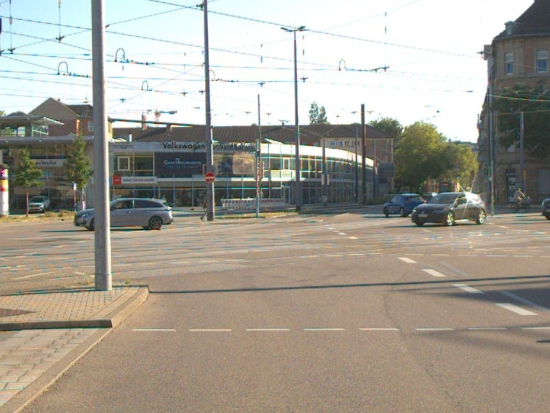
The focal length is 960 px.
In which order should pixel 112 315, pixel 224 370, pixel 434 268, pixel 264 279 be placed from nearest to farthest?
pixel 224 370 → pixel 112 315 → pixel 264 279 → pixel 434 268

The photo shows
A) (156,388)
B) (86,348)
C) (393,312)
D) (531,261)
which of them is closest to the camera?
(156,388)

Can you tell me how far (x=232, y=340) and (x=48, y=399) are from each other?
137 inches

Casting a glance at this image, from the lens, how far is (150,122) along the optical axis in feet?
186

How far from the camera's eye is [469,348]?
10.2 meters

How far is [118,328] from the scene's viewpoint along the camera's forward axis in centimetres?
1138

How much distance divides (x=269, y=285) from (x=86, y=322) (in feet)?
19.8

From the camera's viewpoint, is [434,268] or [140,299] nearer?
[140,299]

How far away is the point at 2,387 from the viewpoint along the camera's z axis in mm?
7744

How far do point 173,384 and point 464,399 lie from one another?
2410mm

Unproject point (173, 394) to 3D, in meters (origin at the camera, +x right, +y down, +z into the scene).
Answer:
(-0.83, 1.46, 7.81)

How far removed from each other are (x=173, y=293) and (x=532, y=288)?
20.8 feet

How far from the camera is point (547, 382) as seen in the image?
8340mm

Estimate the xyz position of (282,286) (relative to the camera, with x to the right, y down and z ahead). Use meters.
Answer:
(0.12, 1.37, 17.22)

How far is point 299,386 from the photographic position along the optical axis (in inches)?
318

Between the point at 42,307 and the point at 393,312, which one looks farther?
the point at 393,312

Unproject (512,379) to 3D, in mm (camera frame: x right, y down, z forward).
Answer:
(2083, 1444, 8443)

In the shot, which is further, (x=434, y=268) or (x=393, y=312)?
(x=434, y=268)

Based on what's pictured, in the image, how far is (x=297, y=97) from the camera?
7786cm

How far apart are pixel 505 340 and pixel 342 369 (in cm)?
283

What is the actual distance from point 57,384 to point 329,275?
452 inches

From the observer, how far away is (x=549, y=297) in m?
15.6

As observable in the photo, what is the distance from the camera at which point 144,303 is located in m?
14.0
